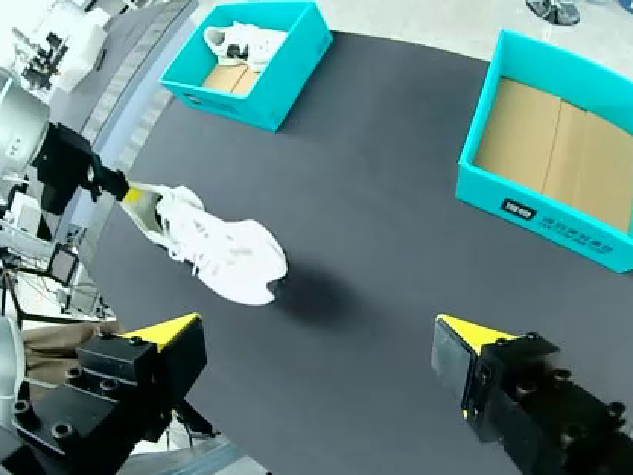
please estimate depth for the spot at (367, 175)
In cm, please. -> 59.9 centimetres.
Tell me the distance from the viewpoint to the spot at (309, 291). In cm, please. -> 59.5 centimetres.
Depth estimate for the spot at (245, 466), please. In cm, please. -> 84.5 centimetres.
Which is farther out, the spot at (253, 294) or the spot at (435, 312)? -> The spot at (435, 312).
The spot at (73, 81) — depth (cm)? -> 138.2 centimetres.
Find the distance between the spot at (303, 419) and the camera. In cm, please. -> 54.5 centimetres.
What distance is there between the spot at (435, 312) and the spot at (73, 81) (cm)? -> 220.0 centimetres.
